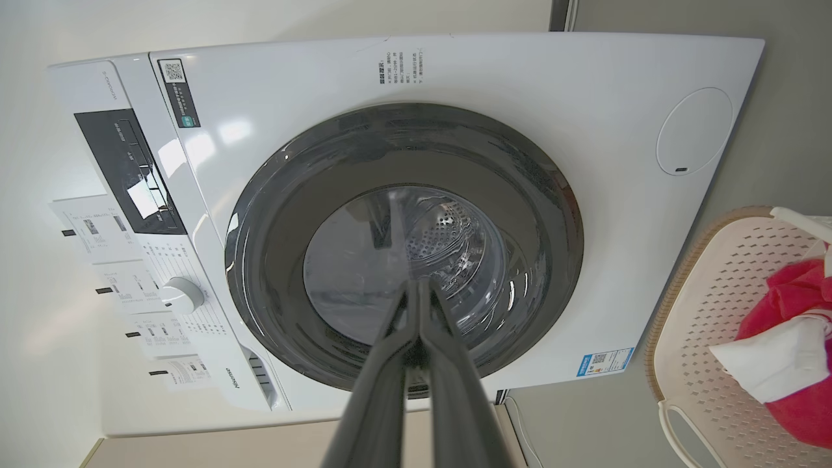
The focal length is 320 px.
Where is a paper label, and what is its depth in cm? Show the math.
Location: (599, 363)
Edges: (579, 366), (629, 358)
Size in the image = sqrt((629 - 579)**2 + (366 - 358)**2) = 51 px
True size ~ 9.6 cm
Distance = focal length * true size / size in the image = 320 * 9.6 / 51 = 60.2 cm
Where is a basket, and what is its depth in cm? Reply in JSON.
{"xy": [761, 239], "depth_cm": 30.6}
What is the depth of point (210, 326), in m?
0.509
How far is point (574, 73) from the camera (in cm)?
32.7
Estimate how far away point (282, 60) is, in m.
0.309
